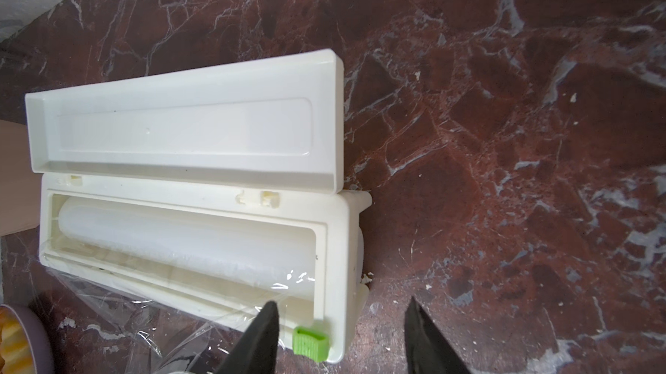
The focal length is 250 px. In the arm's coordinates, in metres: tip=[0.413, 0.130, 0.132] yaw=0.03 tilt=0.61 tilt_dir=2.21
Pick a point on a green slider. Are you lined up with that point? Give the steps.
Green slider: pixel (311, 345)
Going straight down, the gripper lands at: (396, 238)
Offset right in the image ≈ -0.032 m
Offset up in the image ≈ -0.040 m
Image right, in the arm's axes = (cos(yaw), sin(yaw)) = (cos(0.03), sin(0.03)) = (1.000, 0.030)
Image up, in the arm's axes = (-sin(yaw), cos(yaw)) = (-0.030, 1.000)
Move = offset right × image right + offset up × image up = -0.032 × (1.000, 0.030) + (-0.040) × (-0.030, 1.000) = (-0.031, -0.041) m
New position = tip + move = (0.413, 0.130) + (-0.031, -0.041) = (0.382, 0.089) m
Distance to move = √((-0.031)² + (-0.041)²) = 0.051 m
Lined up (within 0.02 m)? 0.051 ≥ 0.02, so no
